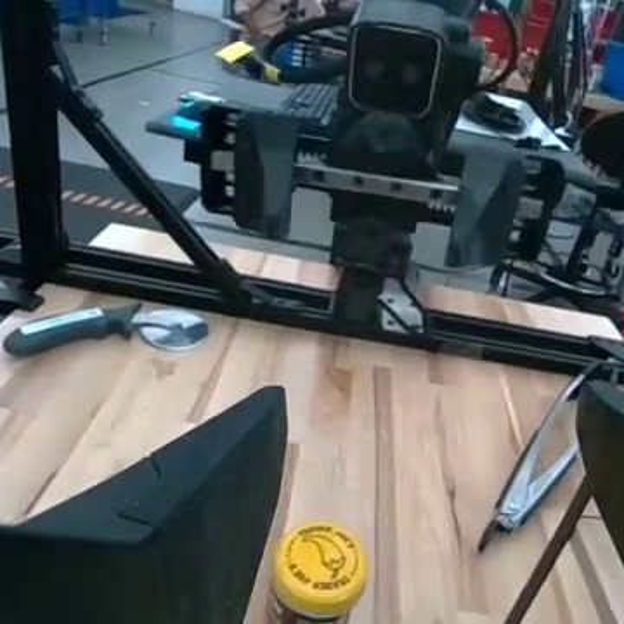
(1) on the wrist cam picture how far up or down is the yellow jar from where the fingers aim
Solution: down: 16.4cm
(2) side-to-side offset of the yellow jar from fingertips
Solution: left: 4.3cm
